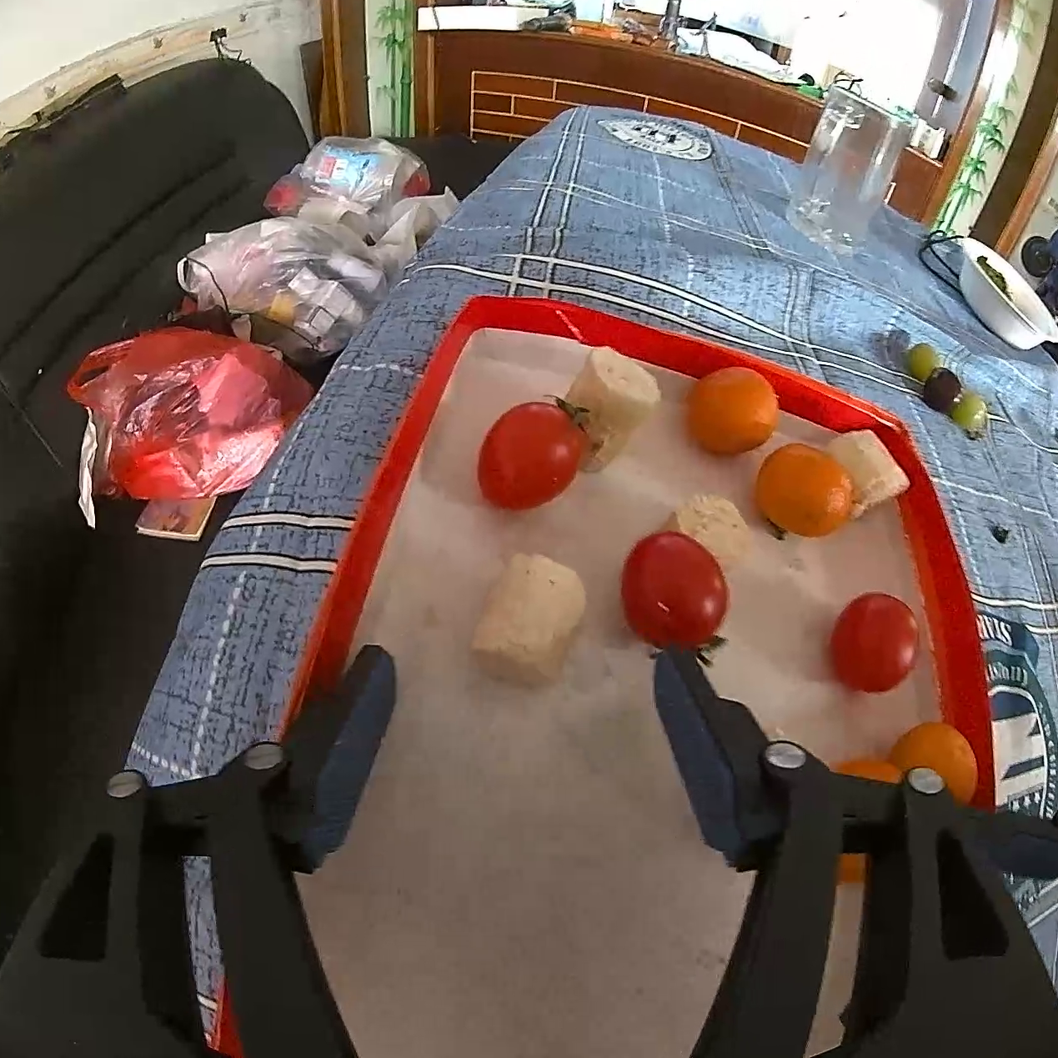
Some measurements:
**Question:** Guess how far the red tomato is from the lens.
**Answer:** approximately 125 millimetres

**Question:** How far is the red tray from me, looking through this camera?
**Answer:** approximately 158 millimetres

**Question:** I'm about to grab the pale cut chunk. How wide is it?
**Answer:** approximately 24 millimetres

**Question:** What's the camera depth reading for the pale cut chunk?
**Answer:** approximately 122 millimetres

